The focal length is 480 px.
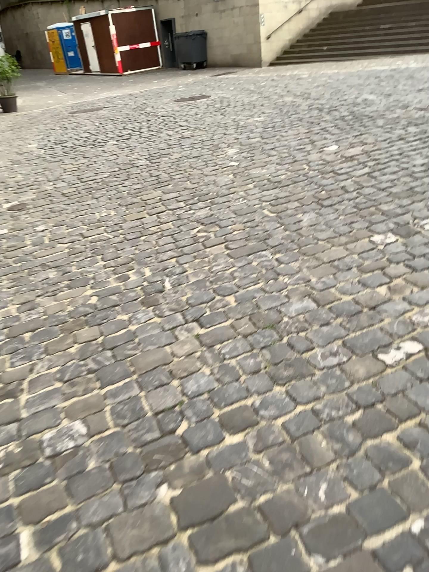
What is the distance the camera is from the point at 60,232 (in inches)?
148

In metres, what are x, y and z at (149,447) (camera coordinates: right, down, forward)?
(-0.24, 0.60, 1.75)

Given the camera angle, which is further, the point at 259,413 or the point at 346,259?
the point at 346,259

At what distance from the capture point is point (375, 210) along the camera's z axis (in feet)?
11.0

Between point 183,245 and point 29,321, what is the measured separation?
1.11 metres

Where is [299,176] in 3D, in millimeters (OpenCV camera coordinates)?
(746, -957, 4234)

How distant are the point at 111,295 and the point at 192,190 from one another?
1.84 metres

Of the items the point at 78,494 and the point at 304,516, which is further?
the point at 78,494

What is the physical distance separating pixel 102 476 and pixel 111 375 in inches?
21.3

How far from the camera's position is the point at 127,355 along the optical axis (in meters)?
2.24

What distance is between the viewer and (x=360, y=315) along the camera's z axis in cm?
229

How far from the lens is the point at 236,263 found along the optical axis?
2.88m

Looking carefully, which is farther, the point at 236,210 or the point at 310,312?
the point at 236,210

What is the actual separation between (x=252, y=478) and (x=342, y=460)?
0.31 m

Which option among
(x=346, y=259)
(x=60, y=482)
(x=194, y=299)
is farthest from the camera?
(x=346, y=259)

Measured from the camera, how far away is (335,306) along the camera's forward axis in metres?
2.38

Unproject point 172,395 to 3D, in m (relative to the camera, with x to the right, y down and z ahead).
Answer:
(-0.18, 0.46, 1.97)

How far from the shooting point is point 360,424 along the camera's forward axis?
171 cm

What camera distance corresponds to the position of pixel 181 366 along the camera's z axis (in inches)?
83.5

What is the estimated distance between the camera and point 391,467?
154 cm

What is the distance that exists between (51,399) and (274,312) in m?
1.12

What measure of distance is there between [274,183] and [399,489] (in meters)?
3.09

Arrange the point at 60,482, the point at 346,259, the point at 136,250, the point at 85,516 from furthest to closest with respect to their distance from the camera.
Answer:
the point at 136,250 → the point at 346,259 → the point at 60,482 → the point at 85,516
